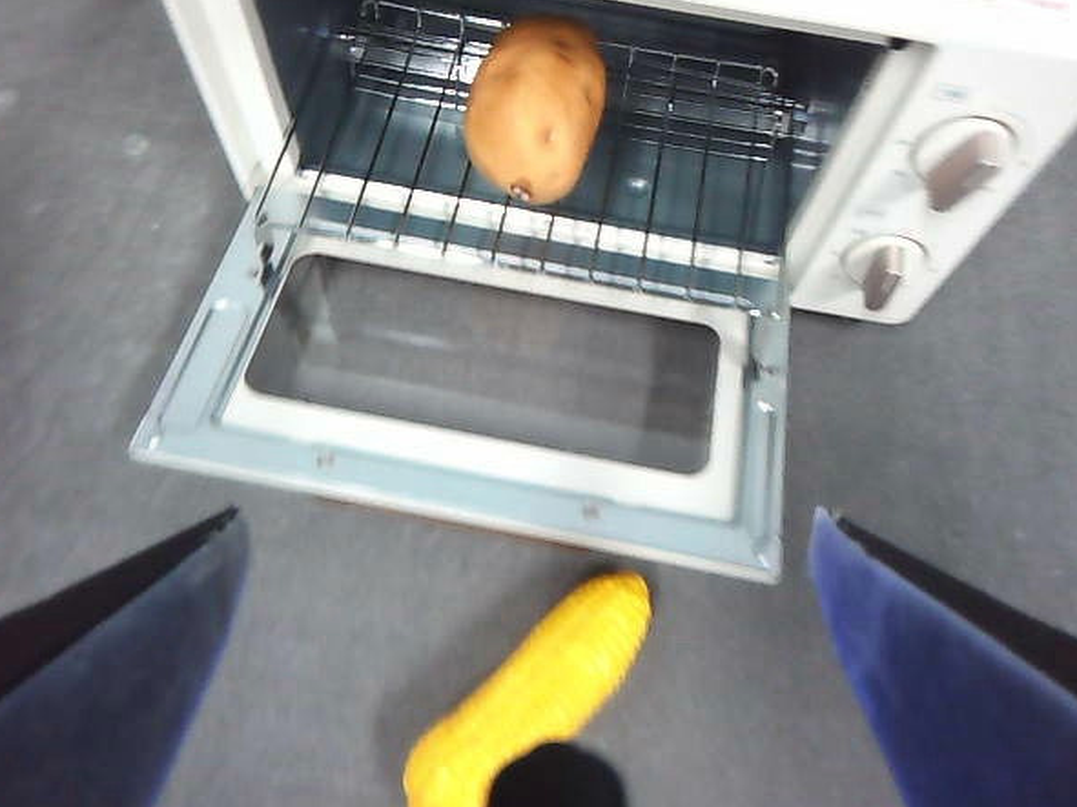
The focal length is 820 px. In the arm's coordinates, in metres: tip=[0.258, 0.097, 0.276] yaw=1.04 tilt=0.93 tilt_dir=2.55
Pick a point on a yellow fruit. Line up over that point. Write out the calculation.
Yellow fruit: at (540, 691)
Where the gripper would land: (495, 732)
Gap right in the picture ≈ 0.016 m
Gap up in the picture ≈ 0.015 m
Picture right, in the arm's axes = (cos(yaw), sin(yaw)) = (cos(1.04), sin(1.04)) = (0.506, 0.862)
Picture up, in the arm's axes = (-sin(yaw), cos(yaw)) = (-0.862, 0.506)
Move = gap right × picture right + gap up × picture up = 0.016 × (0.506, 0.862) + 0.015 × (-0.862, 0.506) = (-0.005, 0.021) m
Goal = tip + move = (0.258, 0.097) + (-0.005, 0.021) = (0.253, 0.118) m
Distance to move = √((-0.005)² + 0.021²) = 0.022 m
Already lined up (within 0.02 m)? 0.022 ≥ 0.02, so no
